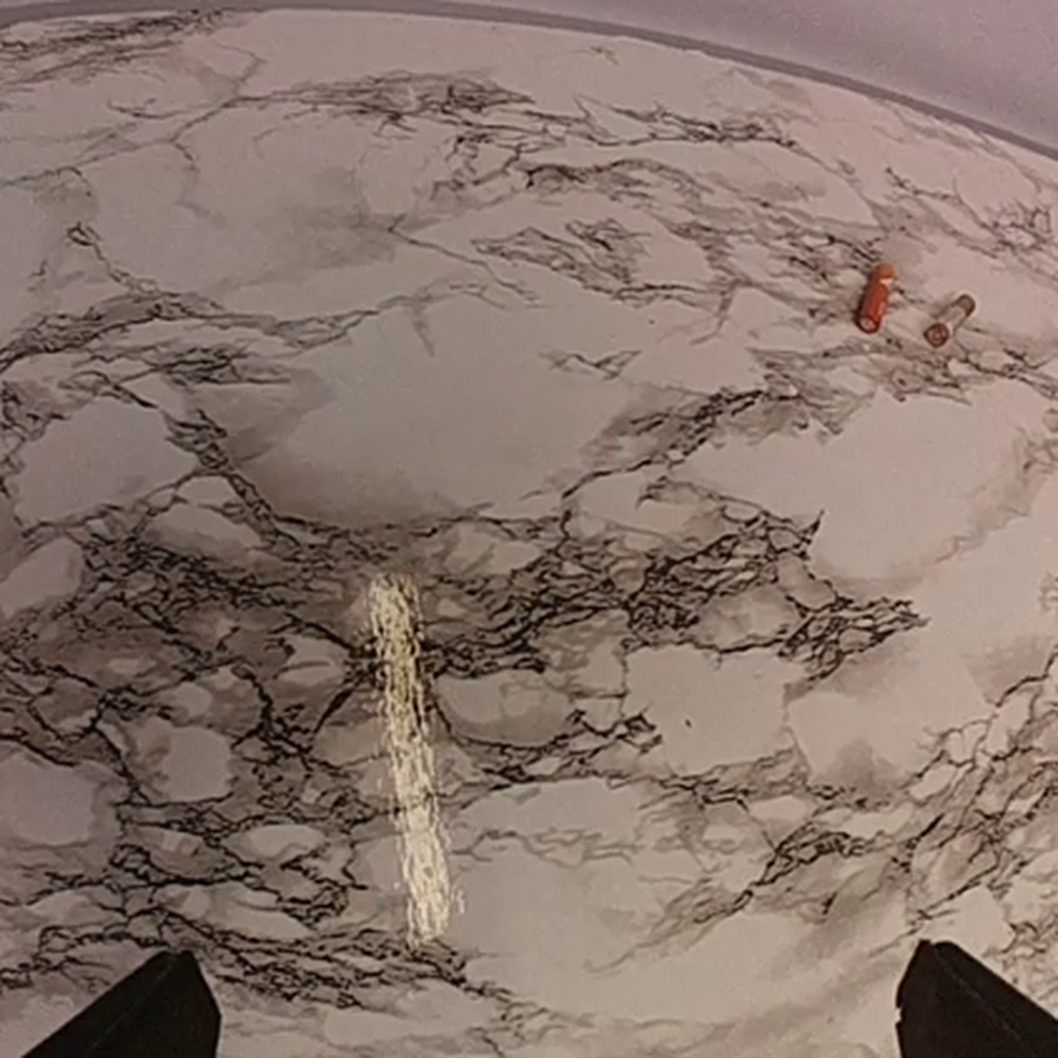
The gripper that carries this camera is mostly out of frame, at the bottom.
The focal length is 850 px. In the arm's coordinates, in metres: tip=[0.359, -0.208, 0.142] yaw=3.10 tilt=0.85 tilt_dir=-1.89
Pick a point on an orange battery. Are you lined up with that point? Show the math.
Orange battery: pixel (878, 287)
Spot straight below the gripper: (410, 949)
Gap right in the image: about 0.193 m
Gap up in the image: about 0.262 m
Image right, in the arm's axes = (cos(yaw), sin(yaw)) = (cos(3.10), sin(3.10)) = (-0.999, 0.042)
Image up, in the arm's axes = (-sin(yaw), cos(yaw)) = (-0.042, -0.999)
Move = gap right * image right + gap up * image up = 0.193 * (-0.999, 0.042) + 0.262 * (-0.042, -0.999) = (-0.204, -0.254) m
Goal = tip + move = (0.359, -0.208) + (-0.204, -0.254) = (0.155, -0.462) m
Length of the move = sqrt((-0.204)^2 + (-0.254)^2) = 0.326 m
Lined up (within 0.02 m)? 0.326 >= 0.02, so no
